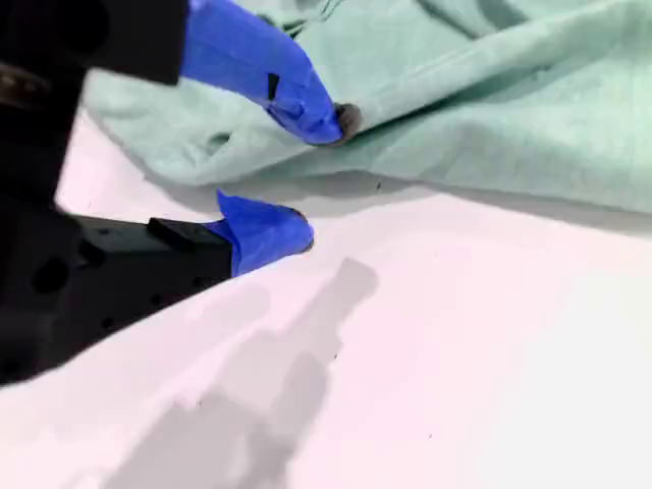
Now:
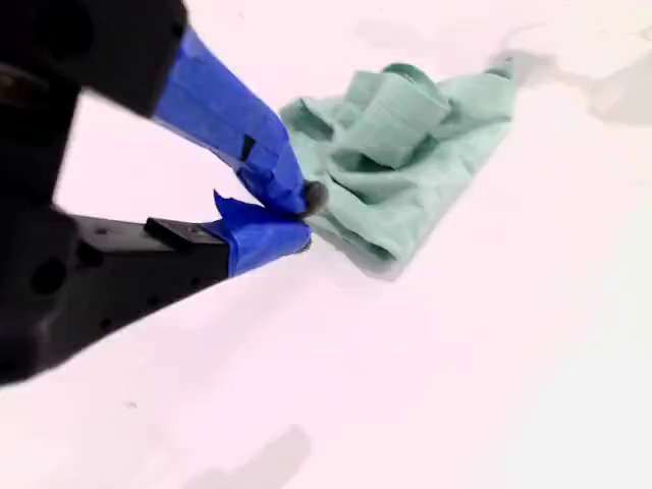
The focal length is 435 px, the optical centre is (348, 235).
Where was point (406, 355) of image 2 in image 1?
[232, 337]
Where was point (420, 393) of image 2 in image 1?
[246, 379]
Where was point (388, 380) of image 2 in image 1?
[211, 371]
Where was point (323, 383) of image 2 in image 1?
[136, 391]
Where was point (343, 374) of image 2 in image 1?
[160, 375]
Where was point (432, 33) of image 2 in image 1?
out of view
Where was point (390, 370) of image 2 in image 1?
[214, 359]
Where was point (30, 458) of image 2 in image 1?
out of view
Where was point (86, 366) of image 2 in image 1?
out of view
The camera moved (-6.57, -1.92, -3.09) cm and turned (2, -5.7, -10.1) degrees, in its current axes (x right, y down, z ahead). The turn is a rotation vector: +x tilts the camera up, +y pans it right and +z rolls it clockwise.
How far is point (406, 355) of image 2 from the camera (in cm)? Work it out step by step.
Match in image 1: (232, 337)
Lens distortion: too large to triangulate
Depth by eye ≈ 21.3 cm
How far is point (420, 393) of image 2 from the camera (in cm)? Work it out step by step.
Match in image 1: (246, 379)
Lens distortion: too large to triangulate
Depth by eye ≈ 20.2 cm
